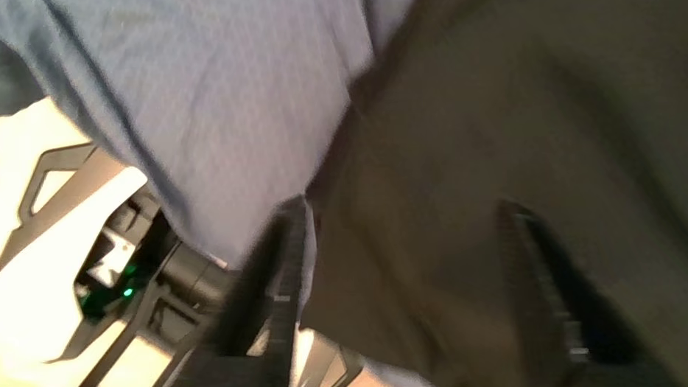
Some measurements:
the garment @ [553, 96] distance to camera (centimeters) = 18.0
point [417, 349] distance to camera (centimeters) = 23.3
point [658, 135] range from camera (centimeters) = 17.2
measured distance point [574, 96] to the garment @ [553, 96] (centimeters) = 0.8
